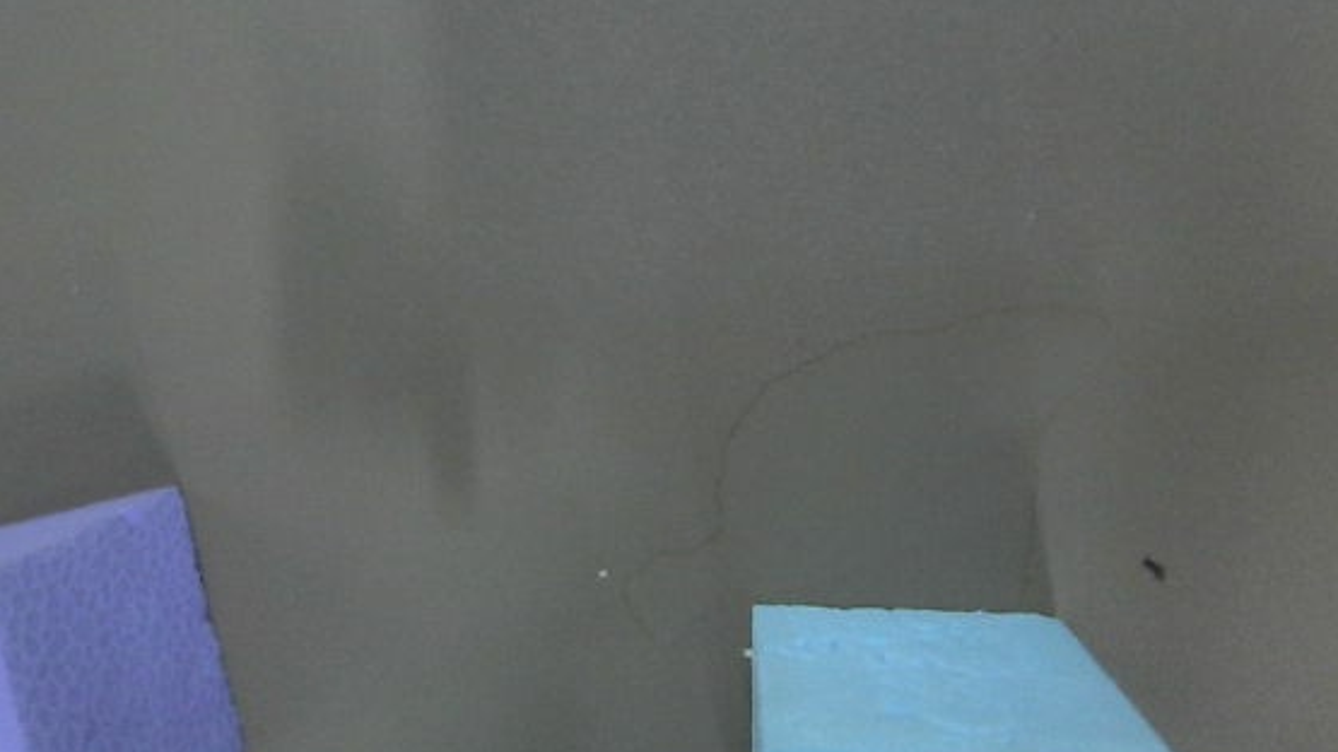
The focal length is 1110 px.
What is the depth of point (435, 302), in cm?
22.4
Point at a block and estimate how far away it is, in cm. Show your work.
Pixel: (890, 712)
Opposite edges: (755, 712), (1136, 712)
Span in the image = 1136 - 755 = 381 px
Actual span ≈ 5.7 cm
Depth = focal length × actual span / span in the image = 1110 × 5.7 / 381 = 16.6 cm
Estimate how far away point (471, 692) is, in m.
0.226
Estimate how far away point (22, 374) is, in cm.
23.2
